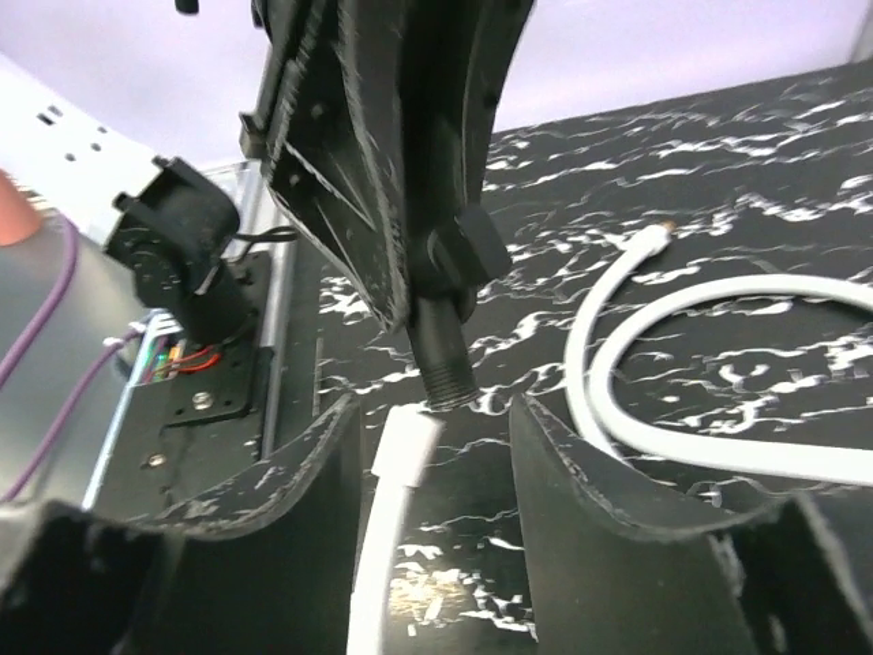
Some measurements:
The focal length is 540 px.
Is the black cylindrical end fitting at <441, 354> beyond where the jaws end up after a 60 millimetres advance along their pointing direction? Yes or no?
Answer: No.
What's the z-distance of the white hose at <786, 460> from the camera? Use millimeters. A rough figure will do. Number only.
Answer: 230
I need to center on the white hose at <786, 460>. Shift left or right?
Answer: right
